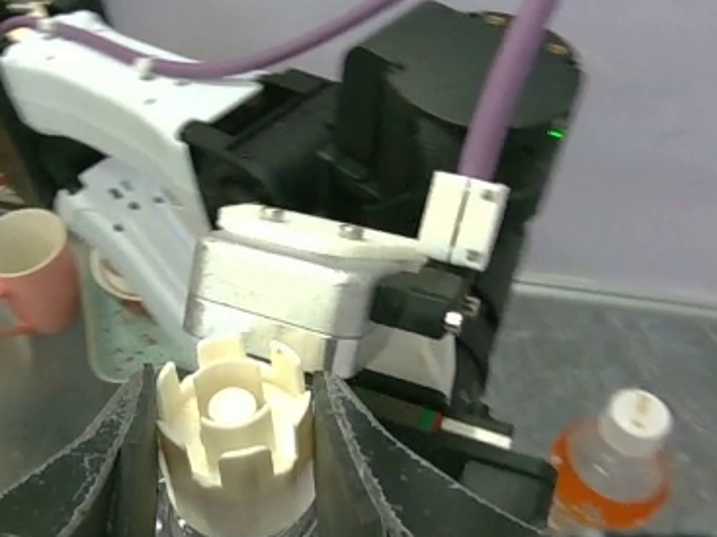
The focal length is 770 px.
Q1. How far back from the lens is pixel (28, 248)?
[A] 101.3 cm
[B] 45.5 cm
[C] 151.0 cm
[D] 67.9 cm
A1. D

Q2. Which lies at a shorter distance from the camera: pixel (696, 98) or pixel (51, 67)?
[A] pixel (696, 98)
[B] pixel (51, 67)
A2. B

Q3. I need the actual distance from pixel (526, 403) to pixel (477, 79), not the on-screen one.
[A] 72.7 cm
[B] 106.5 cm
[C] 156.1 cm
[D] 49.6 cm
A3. D

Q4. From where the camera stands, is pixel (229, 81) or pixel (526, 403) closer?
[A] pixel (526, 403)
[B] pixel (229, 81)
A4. B

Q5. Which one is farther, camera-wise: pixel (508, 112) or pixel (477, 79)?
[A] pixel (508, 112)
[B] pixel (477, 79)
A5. B

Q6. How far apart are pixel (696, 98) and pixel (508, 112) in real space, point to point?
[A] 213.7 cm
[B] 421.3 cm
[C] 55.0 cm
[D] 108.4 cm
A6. C

